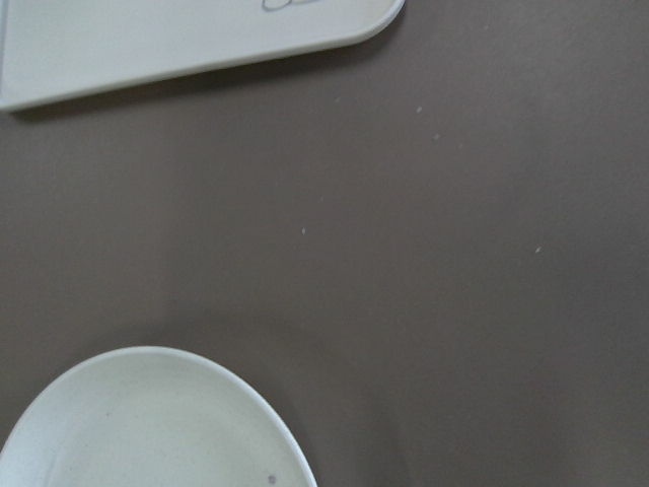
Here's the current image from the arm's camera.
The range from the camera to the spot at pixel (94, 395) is 26 cm.
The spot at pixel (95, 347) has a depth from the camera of 28 cm.
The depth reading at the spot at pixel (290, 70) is 28 cm.
